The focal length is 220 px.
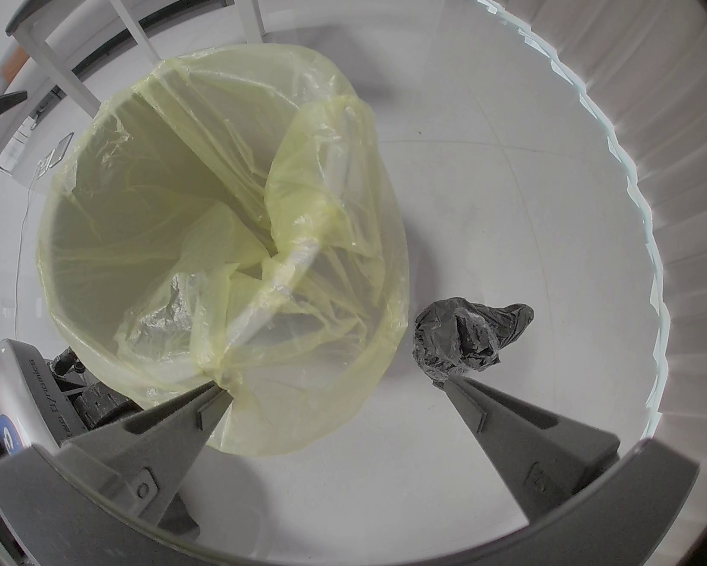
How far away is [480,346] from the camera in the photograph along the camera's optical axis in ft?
0.534

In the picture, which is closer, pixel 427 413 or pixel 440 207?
pixel 427 413

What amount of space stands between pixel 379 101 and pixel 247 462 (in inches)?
27.30

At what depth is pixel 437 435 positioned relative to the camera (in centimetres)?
29.8

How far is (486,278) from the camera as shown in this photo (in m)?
0.336

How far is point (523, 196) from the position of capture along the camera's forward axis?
0.363 m

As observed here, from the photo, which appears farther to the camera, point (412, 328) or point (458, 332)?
point (412, 328)

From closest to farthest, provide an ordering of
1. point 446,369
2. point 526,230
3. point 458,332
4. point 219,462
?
point 458,332, point 446,369, point 219,462, point 526,230

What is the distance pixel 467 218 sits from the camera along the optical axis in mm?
347

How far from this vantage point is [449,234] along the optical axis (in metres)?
0.341

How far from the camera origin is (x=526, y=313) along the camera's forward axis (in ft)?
0.514

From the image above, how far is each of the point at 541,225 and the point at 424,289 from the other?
0.964 feet

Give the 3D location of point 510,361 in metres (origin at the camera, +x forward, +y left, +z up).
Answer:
(0.320, -0.261, -0.132)

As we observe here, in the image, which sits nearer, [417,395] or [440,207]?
[417,395]

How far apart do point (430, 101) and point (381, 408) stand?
584 mm

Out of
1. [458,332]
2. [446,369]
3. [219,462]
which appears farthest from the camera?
[219,462]

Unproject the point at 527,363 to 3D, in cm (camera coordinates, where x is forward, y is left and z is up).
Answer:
(32.2, -30.2, -14.2)

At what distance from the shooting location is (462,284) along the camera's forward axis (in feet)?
1.088

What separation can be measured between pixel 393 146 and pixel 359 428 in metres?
0.462

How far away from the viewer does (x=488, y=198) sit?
355 mm

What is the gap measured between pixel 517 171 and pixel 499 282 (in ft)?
0.810

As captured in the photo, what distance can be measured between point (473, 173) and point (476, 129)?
12.5 centimetres

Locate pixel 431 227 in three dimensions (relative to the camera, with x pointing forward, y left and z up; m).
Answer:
(0.340, -0.125, 0.087)
